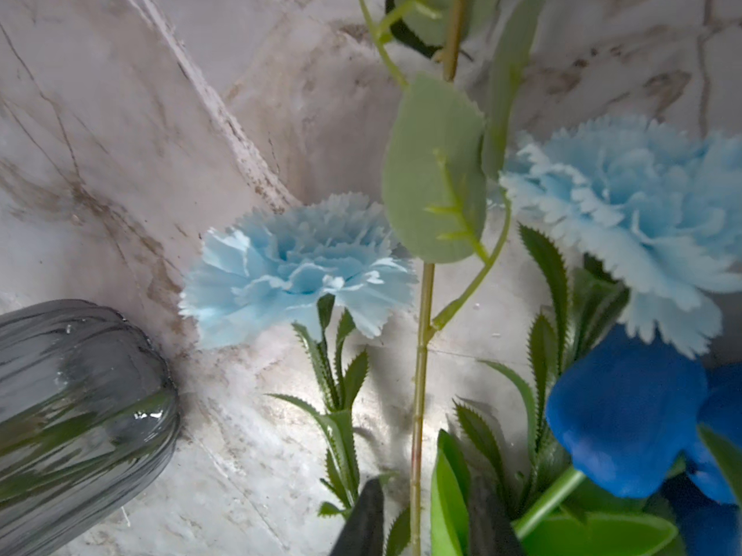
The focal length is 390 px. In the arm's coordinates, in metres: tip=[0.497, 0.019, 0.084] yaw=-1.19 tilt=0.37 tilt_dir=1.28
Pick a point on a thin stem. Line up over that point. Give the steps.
Thin stem: at (421, 353)
Where the gripper would land: (476, 375)
Offset right in the picture ≈ -0.022 m
Offset up in the picture ≈ 0.008 m
Picture right, in the arm's axes = (cos(yaw), sin(yaw)) = (cos(-1.19), sin(-1.19)) = (0.372, -0.928)
Picture up, in the arm's axes = (-sin(yaw), cos(yaw)) = (0.928, 0.372)
Move = offset right * picture right + offset up * picture up = -0.022 * (0.372, -0.928) + 0.008 * (0.928, 0.372) = (-0.001, 0.023) m
Target = tip + move = (0.497, 0.019) + (-0.001, 0.023) = (0.496, 0.042) m
Distance to move = sqrt((-0.001)^2 + 0.023^2) = 0.023 m
Lined up to begin with (within 0.02 m)? 0.023 >= 0.02, so no
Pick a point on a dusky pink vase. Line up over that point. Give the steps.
Dusky pink vase: at (15, 401)
Where the gripper would land: (476, 375)
Offset right in the picture ≈ -0.167 m
Offset up in the picture ≈ -0.008 m
Picture right, in the arm's axes = (cos(yaw), sin(yaw)) = (cos(-1.19), sin(-1.19)) = (0.372, -0.928)
Picture up, in the arm's axes = (-sin(yaw), cos(yaw)) = (0.928, 0.372)
Move = offset right * picture right + offset up * picture up = -0.167 * (0.372, -0.928) + (-0.008) * (0.928, 0.372) = (-0.070, 0.152) m
Target = tip + move = (0.497, 0.019) + (-0.070, 0.152) = (0.427, 0.171) m
Distance to move = sqrt((-0.070)^2 + 0.152^2) = 0.167 m
Lined up to begin with (within 0.02 m)? 0.167 >= 0.02, so no
